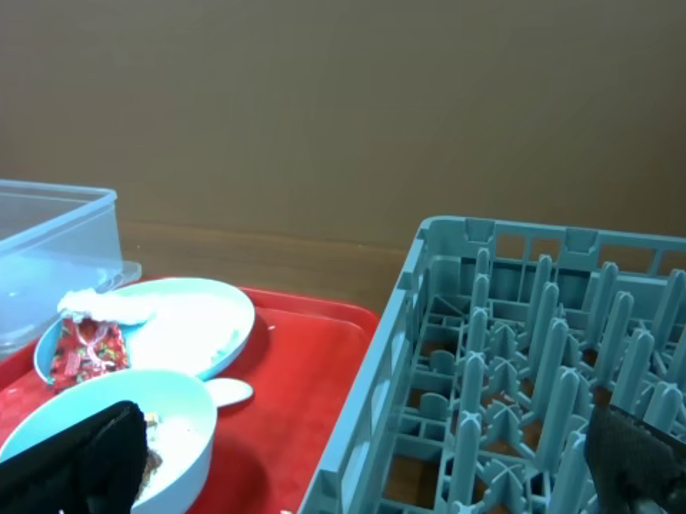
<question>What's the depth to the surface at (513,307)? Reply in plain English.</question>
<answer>Judging by eye, the surface at (513,307) is 46.3 centimetres from the camera.</answer>
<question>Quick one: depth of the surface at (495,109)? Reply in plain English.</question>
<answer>The depth of the surface at (495,109) is 53.9 centimetres.</answer>
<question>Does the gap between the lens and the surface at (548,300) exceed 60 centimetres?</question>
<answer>no</answer>
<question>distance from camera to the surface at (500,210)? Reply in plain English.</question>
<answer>The surface at (500,210) is at a depth of 58.4 centimetres.</answer>
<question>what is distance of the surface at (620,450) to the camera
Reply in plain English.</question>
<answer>From the lens, the surface at (620,450) is about 8.1 centimetres away.</answer>
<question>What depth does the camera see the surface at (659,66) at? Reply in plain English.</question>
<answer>The surface at (659,66) sits 47.5 centimetres from the camera.</answer>
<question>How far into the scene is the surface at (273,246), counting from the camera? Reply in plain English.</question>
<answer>From the viewpoint of this photo, the surface at (273,246) is 64.9 centimetres away.</answer>
